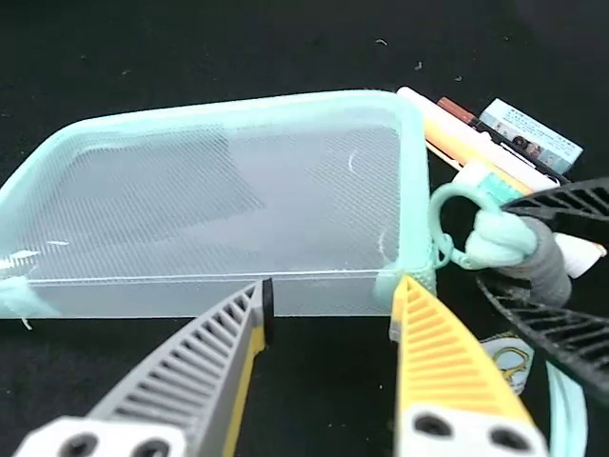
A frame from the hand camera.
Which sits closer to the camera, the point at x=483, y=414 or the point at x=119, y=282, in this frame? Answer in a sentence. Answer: Checking the point at x=483, y=414 against the point at x=119, y=282, the one with less depth is the point at x=483, y=414.
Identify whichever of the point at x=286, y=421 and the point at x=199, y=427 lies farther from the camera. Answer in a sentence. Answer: For the point at x=286, y=421 versus the point at x=199, y=427, the deeper object is the point at x=286, y=421.
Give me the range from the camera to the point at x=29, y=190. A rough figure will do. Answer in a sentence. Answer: The point at x=29, y=190 has a depth from the camera of 8 inches.
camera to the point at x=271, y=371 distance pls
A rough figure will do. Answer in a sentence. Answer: From the lens, the point at x=271, y=371 is about 8 inches away.
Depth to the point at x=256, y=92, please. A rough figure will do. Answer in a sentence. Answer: The distance between the lens and the point at x=256, y=92 is 12 inches.
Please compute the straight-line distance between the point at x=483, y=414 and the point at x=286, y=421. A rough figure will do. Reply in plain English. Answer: Straight-line distance, the point at x=483, y=414 to the point at x=286, y=421: 6 inches.
